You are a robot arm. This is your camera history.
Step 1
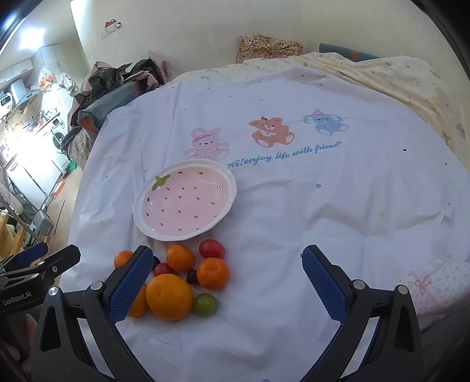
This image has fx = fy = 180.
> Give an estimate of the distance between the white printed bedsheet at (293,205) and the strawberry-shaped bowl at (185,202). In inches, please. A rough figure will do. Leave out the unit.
8
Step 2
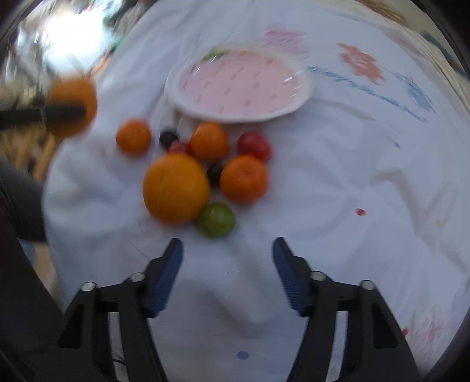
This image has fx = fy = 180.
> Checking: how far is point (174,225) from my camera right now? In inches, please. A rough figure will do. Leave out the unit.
6
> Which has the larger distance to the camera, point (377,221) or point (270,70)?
point (270,70)
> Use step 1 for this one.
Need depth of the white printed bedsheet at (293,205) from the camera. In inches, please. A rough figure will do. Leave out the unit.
11
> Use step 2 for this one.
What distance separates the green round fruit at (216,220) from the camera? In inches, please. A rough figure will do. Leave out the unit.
6
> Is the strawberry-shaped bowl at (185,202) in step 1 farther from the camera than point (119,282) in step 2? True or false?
True.
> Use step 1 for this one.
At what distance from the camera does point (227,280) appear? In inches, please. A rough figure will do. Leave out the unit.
9
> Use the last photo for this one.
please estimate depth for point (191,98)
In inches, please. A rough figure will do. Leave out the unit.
9
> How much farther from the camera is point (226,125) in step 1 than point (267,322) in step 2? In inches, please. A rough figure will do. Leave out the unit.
15
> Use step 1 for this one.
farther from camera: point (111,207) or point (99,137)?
point (99,137)
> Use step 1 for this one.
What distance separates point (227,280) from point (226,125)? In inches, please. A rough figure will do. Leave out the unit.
16
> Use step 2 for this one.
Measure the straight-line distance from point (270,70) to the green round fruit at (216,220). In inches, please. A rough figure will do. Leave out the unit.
9
